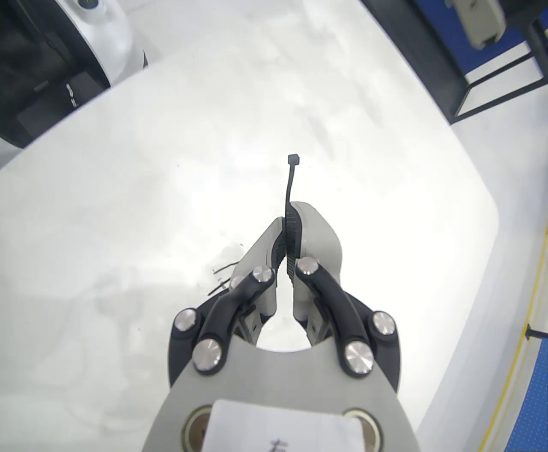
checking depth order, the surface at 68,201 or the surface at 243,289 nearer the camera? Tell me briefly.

That would be the surface at 243,289.

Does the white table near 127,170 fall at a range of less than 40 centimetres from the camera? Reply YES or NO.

YES

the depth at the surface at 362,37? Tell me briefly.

The depth is 31.7 centimetres.

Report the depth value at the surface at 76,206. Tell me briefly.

16.8 centimetres, roughly.

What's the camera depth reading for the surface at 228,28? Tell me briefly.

Roughly 23.7 centimetres.

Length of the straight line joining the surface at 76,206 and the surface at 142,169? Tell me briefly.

That's roughly 6.6 centimetres.

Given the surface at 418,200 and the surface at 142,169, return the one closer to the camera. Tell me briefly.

The surface at 142,169 sits closer.

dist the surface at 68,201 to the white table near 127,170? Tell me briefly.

Just about 5.7 centimetres.

